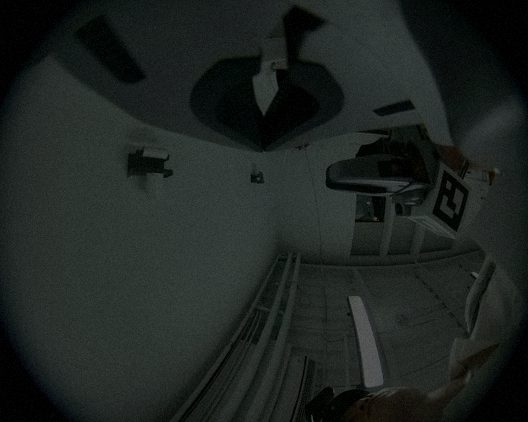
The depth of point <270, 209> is 209 centimeters.
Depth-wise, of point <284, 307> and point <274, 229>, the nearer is point <284, 307>.
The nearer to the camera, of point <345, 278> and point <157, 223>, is point <157, 223>.
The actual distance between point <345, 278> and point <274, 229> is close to 169 centimeters.
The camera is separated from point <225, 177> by 93 centimeters.
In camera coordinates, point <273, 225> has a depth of 227 centimeters.
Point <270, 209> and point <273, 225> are 34 centimeters apart.
